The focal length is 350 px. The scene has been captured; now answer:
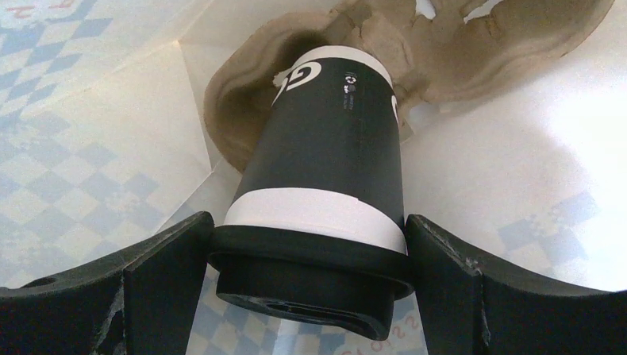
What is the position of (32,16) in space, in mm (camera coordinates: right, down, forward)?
(-211, -122, 265)

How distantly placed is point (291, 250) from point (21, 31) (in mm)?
296

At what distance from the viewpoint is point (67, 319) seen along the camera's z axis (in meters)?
0.064

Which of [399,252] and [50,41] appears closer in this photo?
[399,252]

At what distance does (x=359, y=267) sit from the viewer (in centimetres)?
10.8

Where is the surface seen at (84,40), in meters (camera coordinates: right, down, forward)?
(-0.174, -0.104, 0.266)

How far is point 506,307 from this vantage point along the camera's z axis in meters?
0.066

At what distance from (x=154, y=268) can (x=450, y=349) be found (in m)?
0.086

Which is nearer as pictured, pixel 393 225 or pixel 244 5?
pixel 393 225

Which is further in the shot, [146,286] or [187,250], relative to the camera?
[187,250]

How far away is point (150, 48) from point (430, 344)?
0.901 feet

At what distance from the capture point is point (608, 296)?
42 mm

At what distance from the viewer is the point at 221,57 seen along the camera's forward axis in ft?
0.878

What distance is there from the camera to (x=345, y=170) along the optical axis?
0.130m

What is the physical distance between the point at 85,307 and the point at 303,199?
6.9 centimetres

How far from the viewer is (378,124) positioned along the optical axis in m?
0.155

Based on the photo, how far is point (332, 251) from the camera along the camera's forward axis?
109 mm
